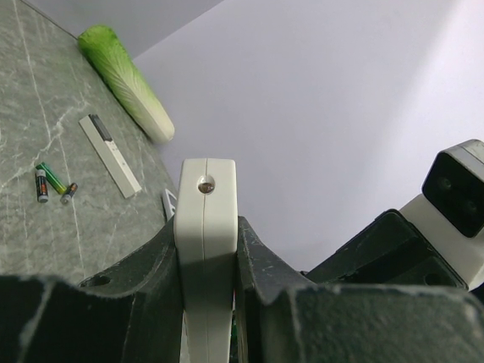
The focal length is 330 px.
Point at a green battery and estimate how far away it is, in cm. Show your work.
Position in the image: (53, 180)
Endpoints: (39, 164), (64, 192)
Size in the image = √((64 - 39)² + (192 - 164)²) = 38 px
True size ≈ 4.4 cm
Depth = focal length × true size / size in the image = 330 × 4.4 / 38 = 38.2 cm
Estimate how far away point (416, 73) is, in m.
0.787
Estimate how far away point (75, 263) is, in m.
0.378
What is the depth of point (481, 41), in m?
0.763
